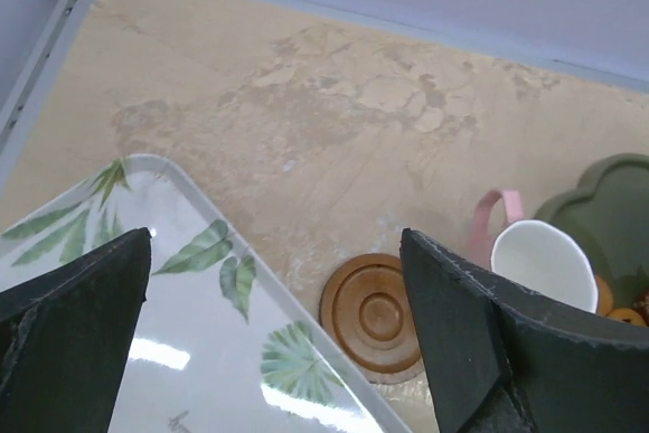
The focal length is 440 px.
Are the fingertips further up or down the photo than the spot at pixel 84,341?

Up.

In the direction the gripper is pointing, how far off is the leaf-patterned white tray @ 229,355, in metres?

0.040 metres.

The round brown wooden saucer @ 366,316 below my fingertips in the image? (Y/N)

Y.

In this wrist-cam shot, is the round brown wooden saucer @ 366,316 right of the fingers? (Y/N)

Y.

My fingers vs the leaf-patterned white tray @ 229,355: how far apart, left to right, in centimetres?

Left: 4.6 centimetres.

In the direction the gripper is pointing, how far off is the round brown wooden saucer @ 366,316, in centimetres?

7.7 centimetres.

